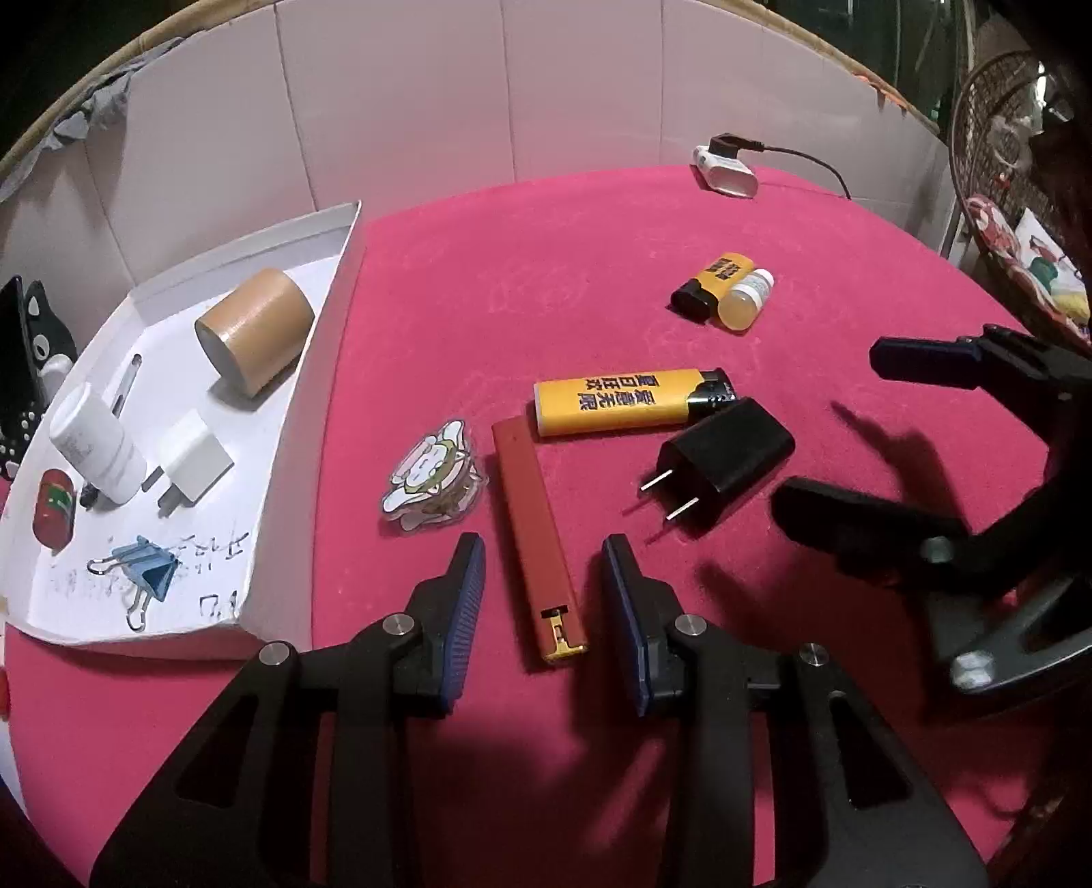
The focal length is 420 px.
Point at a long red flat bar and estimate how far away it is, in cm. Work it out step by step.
Position in the image: (536, 533)
Endpoints: (514, 545), (558, 534)
Size in pixels = sqrt((558 - 514)**2 + (545 - 534)**2) = 45 px
True size ~ 1.3 cm
Depth = focal length * true size / size in pixels = 420 * 1.3 / 45 = 12.1 cm
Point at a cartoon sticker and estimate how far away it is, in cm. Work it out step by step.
Position in the image: (434, 474)
Endpoints: (399, 523), (470, 447)
Size in pixels = sqrt((470 - 399)**2 + (523 - 447)**2) = 104 px
True size ~ 3.5 cm
Depth = focal length * true size / size in pixels = 420 * 3.5 / 104 = 14.1 cm
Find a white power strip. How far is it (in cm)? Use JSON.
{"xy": [726, 171], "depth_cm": 33.0}
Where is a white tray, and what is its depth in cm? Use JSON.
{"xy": [293, 424], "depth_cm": 12.4}
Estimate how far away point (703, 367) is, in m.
0.180
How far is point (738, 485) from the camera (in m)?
0.119
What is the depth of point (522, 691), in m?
0.103
